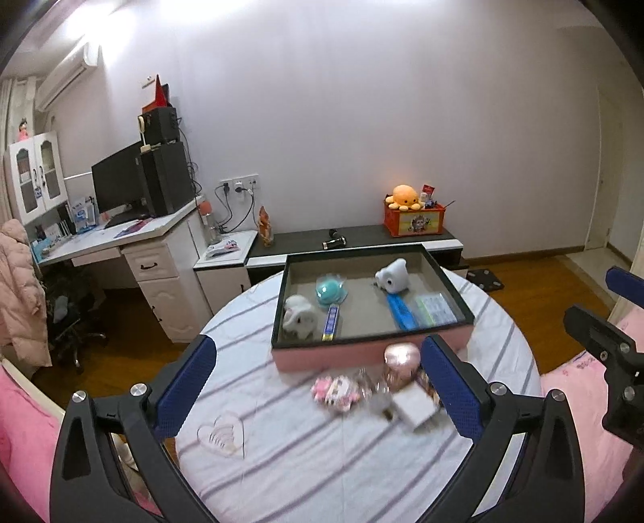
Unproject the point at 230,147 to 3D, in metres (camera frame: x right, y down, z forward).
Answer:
(-0.498, -0.687, 1.273)

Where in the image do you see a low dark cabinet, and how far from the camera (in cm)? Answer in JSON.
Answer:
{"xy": [354, 237], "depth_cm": 138.8}

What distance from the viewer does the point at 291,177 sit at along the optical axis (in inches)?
54.50

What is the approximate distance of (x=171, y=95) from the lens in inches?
41.80

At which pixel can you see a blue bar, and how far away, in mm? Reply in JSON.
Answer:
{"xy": [401, 312], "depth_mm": 376}

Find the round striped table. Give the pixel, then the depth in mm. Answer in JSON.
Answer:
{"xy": [282, 463], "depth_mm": 206}

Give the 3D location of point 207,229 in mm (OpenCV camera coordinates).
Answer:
(-648, -214, 1378)

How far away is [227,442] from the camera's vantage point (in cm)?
22.6

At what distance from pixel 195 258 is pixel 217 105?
2.946 ft

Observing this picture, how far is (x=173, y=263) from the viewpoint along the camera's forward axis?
1037mm

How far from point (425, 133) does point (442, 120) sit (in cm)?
15.7

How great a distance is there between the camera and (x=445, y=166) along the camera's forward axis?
1347mm

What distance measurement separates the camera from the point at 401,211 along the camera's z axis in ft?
4.16

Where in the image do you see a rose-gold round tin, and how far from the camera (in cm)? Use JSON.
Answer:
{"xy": [401, 356], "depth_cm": 27.3}

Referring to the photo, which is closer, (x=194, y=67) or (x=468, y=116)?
(x=194, y=67)

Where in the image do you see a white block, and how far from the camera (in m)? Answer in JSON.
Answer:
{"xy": [415, 404], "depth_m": 0.238}

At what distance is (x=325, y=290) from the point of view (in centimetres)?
42.7

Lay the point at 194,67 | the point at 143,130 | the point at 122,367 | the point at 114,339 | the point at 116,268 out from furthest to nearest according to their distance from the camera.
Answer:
the point at 116,268 → the point at 114,339 → the point at 122,367 → the point at 194,67 → the point at 143,130

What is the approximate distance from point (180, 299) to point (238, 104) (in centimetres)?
112.2

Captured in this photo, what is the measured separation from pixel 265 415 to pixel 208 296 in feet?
3.93

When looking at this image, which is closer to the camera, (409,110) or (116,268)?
(409,110)

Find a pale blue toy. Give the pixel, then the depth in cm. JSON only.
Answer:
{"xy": [393, 276], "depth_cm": 41.1}

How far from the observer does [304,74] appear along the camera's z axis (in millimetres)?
1076
